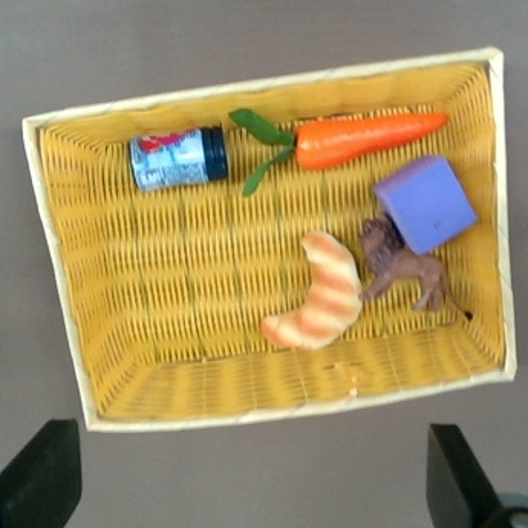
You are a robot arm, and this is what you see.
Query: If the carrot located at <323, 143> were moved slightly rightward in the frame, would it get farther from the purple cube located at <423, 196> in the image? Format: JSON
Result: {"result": "no"}
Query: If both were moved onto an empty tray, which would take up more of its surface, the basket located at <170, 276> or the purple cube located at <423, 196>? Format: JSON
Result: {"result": "the basket"}
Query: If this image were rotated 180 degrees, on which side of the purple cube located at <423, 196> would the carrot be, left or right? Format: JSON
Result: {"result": "right"}
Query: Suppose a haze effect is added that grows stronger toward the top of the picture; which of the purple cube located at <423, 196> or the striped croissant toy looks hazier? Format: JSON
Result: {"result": "the purple cube"}
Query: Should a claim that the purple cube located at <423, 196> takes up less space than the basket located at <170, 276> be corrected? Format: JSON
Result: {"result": "no"}
